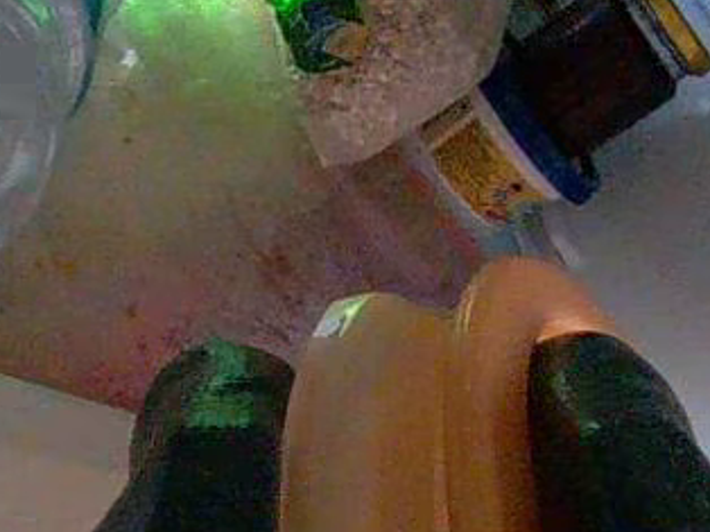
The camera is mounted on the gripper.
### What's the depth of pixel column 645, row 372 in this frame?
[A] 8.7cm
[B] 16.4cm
A

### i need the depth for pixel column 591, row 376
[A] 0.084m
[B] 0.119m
A

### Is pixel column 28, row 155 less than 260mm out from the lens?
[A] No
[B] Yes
B

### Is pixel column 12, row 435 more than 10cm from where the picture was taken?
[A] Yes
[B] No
A

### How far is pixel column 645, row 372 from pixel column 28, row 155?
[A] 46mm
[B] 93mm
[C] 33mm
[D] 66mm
B

